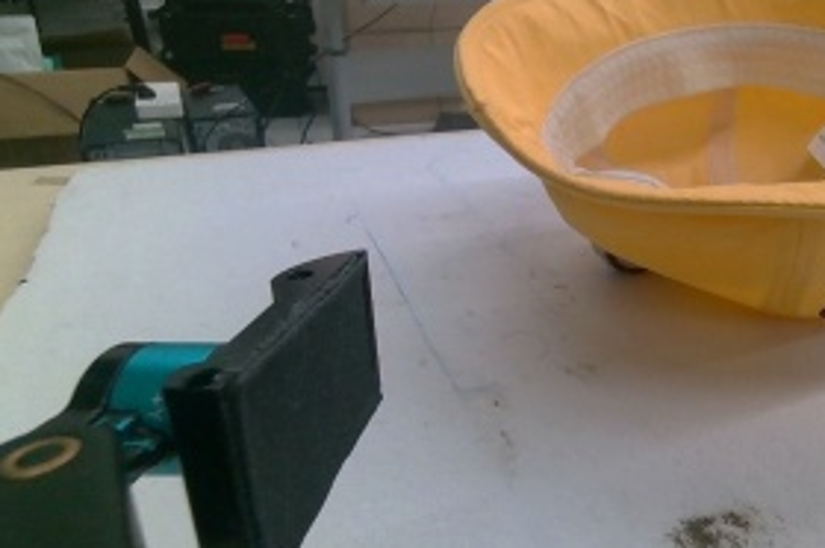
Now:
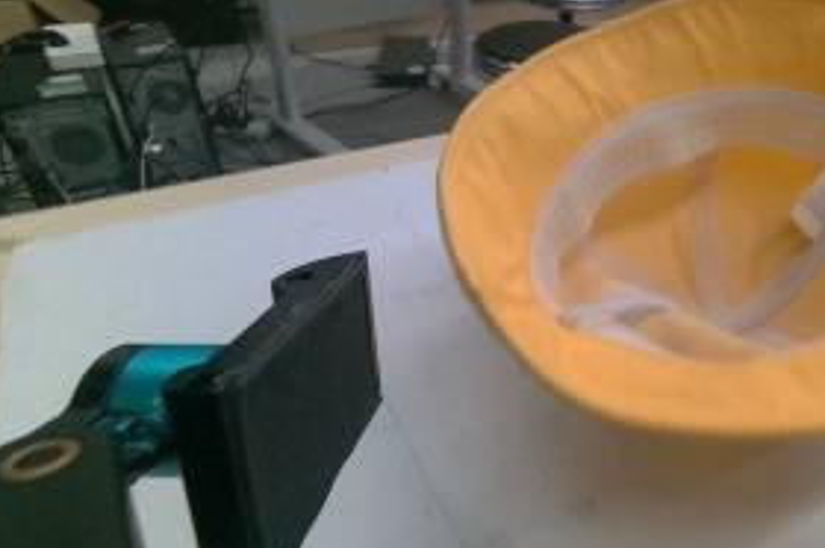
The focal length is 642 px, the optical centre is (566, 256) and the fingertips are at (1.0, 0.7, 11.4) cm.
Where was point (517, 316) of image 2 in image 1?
[529, 148]
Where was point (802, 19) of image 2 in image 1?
out of view
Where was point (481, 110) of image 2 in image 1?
[504, 7]
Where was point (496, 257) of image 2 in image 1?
[509, 109]
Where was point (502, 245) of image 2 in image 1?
[516, 105]
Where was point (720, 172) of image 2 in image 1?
[740, 118]
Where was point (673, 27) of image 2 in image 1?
out of view
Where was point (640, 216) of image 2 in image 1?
[660, 156]
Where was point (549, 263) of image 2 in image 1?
[563, 152]
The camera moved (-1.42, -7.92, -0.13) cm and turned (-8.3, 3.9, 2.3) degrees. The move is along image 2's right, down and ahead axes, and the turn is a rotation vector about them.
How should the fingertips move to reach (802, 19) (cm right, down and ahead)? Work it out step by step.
Same point in image 1: out of view, so can't triangulate
Estimated depth ≈ 28.1 cm
Right of the camera = (x − centre x) × depth / focal length = (802 − 566) × 28.1 / 642 = 10.3 cm
Down from the camera = (y − centre y) × depth / focal length = (19 − 256) × 28.1 / 642 = -10.4 cm
Offset = (right, down, depth) − fingertips = (10.3, -10.4, 28.1) − (1.0, 0.7, 11.4) = (9.3, -11.1, 16.7) cm
Between the fingers? no
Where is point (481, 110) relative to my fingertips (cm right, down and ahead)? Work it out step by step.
Same point in image 1: (504, 7)
Lens distortion: small
With the camera's turn undone = (504, 7) rotated by (8.3, -3.9, -2.3) degrees = (441, -106)
Disparity in y = -106 − 110 = -216 px
Pixels from centre = -106 − 256 = -362 px
Depth = (focal length × move down − pixels from centre × move ahead) / disparity = (642 × (-7.92) − (-362) × (-0.13)) / (-216) = (-5084.64 − 47.06) / (-216) = -5131.7 / (-216) = 23.8 cm
Right of the camera = (x − centre x) × depth / focal length = (481 − 566) × 23.8 / 642 = -3.2 cm
Down from the camera = (y − centre y) × depth / focal length = (110 − 256) × 23.8 / 642 = -5.4 cm
Offset = (right, down, depth) − fingertips = (-3.2, -5.4, 23.8) − (1.0, 0.7, 11.4) = (-4.2, -6.1, 12.4) cm
Between the fingers? no
